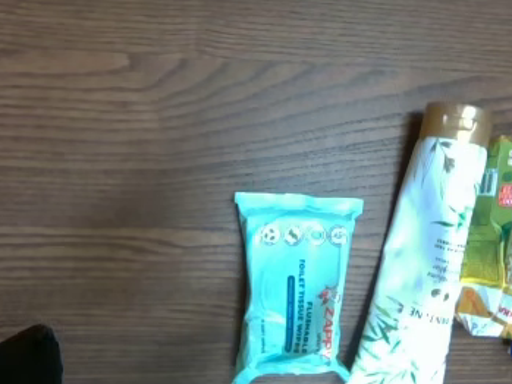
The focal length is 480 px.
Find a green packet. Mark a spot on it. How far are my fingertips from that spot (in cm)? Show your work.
Where the fingertips would meet: pixel (296, 353), depth ≈ 9.5 cm
Green packet: pixel (297, 227), depth ≈ 32.0 cm
Ahead = object depth − fingertip depth = 32.0 − 9.5 = 22.5 cm
Right of the fingertips ≈ -0.2 cm
Down from the fingertips ≈ -0.5 cm
Distance = √(ahead² + right² + down²) = √(22.5² + (-0.2)² + (-0.5)²) = 22.5 cm
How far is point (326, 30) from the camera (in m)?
0.360
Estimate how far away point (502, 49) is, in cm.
38.0
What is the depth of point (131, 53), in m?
0.337
